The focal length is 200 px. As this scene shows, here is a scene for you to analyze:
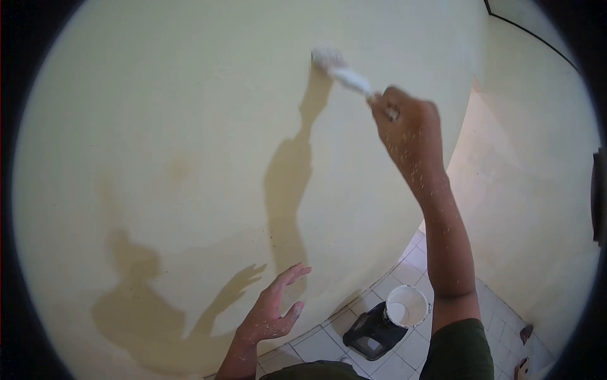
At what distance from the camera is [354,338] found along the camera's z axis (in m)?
1.085

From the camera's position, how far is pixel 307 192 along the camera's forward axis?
41.0cm

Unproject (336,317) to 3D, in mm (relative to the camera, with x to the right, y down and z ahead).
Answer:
(228, 1004, 1379)

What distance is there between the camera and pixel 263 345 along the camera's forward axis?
101.0cm

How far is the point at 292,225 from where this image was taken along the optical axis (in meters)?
0.434

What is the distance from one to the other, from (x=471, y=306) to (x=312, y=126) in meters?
0.419

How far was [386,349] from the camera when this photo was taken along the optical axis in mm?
939

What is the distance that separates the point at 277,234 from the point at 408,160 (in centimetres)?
31.6

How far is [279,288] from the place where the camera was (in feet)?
0.940

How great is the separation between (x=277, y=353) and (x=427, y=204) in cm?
148.3

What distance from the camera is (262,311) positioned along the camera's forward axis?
27.6 cm

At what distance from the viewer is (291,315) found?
28.2 cm

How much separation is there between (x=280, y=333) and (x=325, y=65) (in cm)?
42.3

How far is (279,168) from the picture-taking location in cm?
32.7

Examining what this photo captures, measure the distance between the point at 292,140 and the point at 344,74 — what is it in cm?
13.7

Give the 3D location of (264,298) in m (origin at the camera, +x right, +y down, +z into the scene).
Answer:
(-0.075, 0.171, 0.288)

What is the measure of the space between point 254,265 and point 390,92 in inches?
17.56

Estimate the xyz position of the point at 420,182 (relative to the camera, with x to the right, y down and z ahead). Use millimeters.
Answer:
(125, -16, 190)
